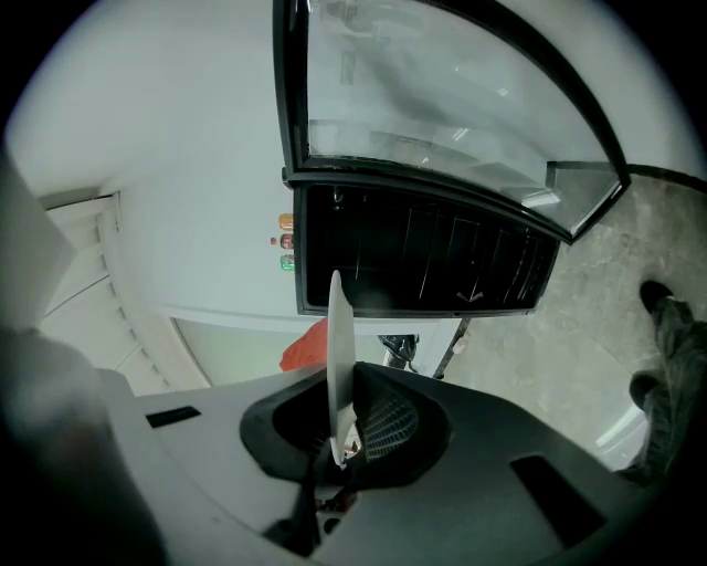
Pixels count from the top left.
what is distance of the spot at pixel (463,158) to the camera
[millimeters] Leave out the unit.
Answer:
289
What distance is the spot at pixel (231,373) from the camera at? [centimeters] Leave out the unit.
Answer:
137.4
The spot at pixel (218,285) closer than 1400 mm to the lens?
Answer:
Yes
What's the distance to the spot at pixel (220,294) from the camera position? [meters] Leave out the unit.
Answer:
0.821
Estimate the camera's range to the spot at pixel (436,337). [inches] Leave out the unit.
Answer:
42.3
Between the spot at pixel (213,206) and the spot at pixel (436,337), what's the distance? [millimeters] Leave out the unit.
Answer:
1502
